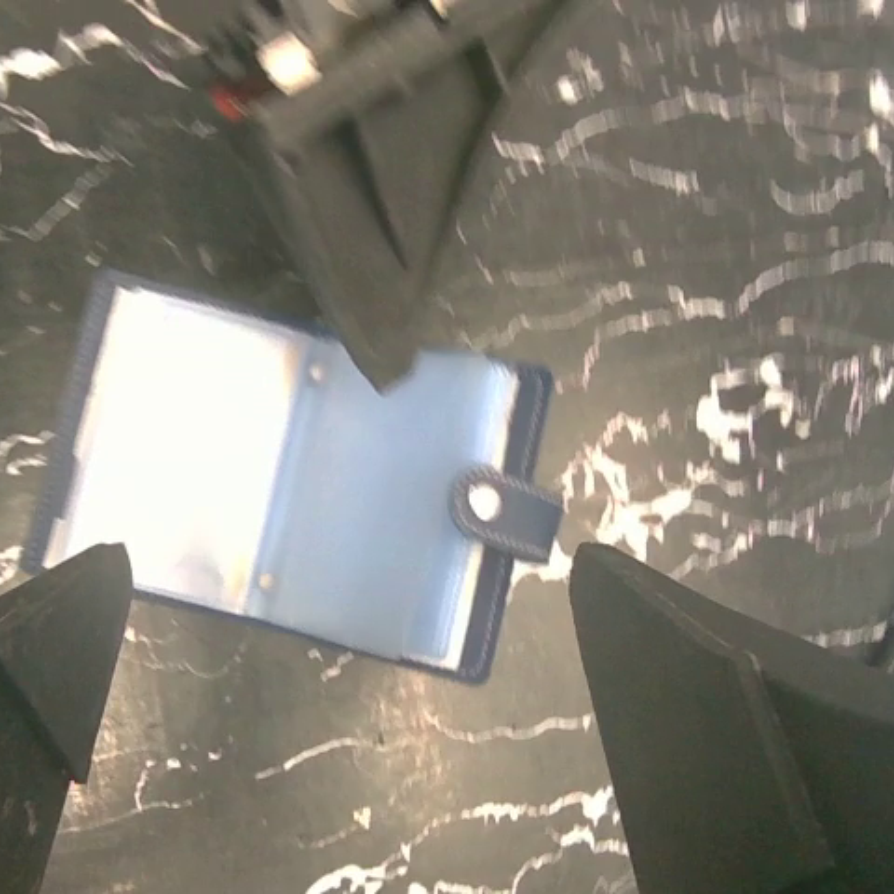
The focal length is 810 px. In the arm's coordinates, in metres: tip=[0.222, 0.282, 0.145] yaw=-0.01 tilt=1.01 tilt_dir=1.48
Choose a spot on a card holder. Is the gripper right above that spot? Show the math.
Card holder: at (321, 507)
Spot straight below the gripper: (281, 554)
Error right in the image ≈ 0.013 m
Error up in the image ≈ 0.015 m
Image right, in the arm's axes = (cos(yaw), sin(yaw)) = (cos(-0.01), sin(-0.01)) = (1.000, -0.010)
Image up, in the arm's axes = (-sin(yaw), cos(yaw)) = (0.010, 1.000)
Move = error right × image right + error up × image up = 0.013 × (1.000, -0.010) + 0.015 × (0.010, 1.000) = (0.013, 0.015) m
Goal = tip + move = (0.222, 0.282) + (0.013, 0.015) = (0.235, 0.297) m
Distance to move = √(0.013² + 0.015²) = 0.01985 m
Lined up (within 0.02 m)? 0.01985 < 0.02, so yes
